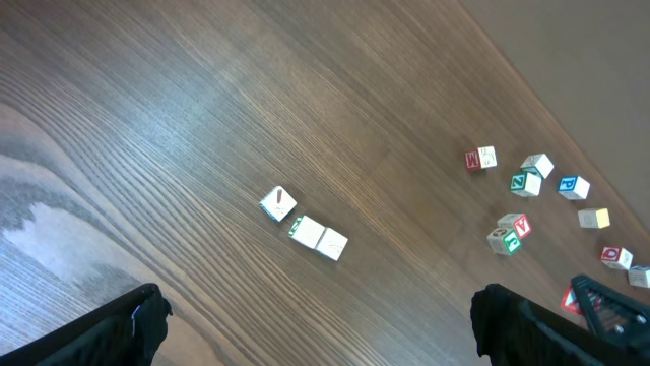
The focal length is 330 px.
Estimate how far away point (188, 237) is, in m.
0.377
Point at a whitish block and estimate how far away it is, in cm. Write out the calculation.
Pixel: (306, 233)
Edges: (294, 223), (319, 239)
Apparent size = √((319 − 294)² + (239 − 223)²) = 30 px
Real size ≈ 3.5 cm
Depth = focal length × real size ÷ apparent size = 330 × 3.5 ÷ 30 = 38.5 cm
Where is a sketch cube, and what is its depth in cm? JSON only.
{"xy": [592, 217], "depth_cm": 55.8}
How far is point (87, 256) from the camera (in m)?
0.345
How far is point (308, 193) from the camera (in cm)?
42.5
